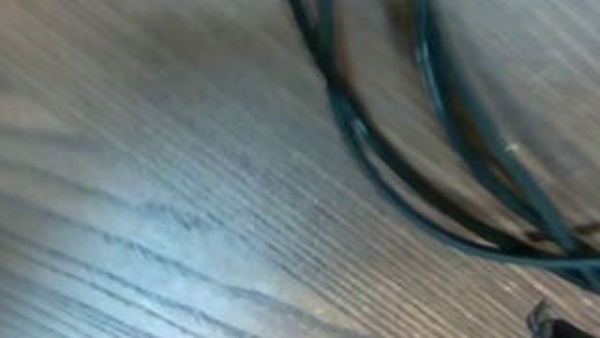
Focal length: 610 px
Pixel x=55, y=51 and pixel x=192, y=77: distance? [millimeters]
45 mm

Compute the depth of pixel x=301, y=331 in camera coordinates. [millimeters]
219 mm

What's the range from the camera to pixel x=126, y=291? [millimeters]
219 mm

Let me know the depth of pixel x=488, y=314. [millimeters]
211 mm

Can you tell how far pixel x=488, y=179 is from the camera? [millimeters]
192 mm

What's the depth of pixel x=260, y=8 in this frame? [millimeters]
179 mm

